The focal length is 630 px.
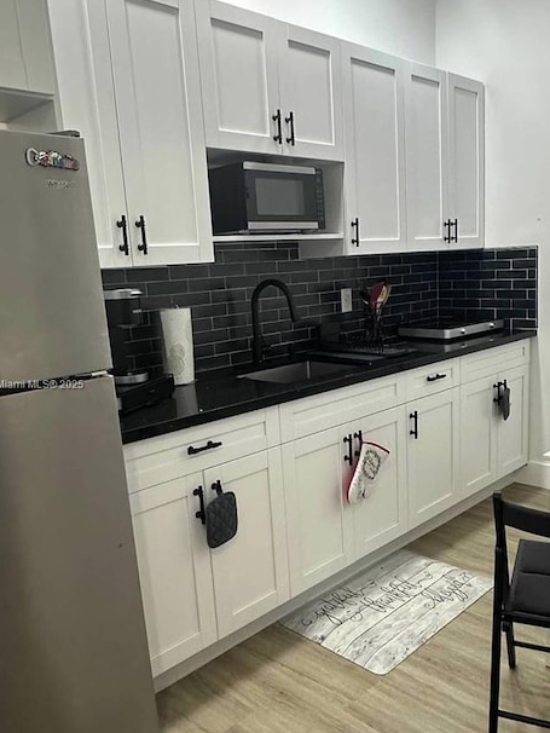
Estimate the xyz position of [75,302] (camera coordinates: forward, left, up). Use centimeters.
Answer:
(158, 48, 15)

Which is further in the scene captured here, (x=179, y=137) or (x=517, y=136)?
(x=517, y=136)

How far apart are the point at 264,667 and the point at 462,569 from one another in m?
1.06

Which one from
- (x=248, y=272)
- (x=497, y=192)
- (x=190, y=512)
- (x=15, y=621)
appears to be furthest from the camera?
(x=497, y=192)

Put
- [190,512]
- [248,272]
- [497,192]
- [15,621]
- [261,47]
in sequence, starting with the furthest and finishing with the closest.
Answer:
[497,192] → [248,272] → [261,47] → [190,512] → [15,621]

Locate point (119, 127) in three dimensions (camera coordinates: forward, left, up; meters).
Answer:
(2.14, 0.51, 0.78)

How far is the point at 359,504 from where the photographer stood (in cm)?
264

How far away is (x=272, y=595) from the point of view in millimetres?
2336

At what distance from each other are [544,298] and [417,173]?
104 centimetres

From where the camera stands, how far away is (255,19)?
8.10ft

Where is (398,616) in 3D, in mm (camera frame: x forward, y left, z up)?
(2456, -489, -991)

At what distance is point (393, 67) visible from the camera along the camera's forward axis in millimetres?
3055

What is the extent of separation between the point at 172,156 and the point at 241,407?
3.01 ft

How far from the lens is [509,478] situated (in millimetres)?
3722

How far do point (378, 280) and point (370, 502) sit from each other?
1.48 m

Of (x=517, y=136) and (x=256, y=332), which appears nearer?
(x=256, y=332)

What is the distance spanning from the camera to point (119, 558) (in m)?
1.71

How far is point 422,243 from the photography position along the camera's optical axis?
3.31 m

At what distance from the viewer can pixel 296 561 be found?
95.2 inches

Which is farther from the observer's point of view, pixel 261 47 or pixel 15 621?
pixel 261 47

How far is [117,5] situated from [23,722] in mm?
2099

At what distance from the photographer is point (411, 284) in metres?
3.89

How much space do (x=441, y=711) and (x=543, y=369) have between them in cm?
222
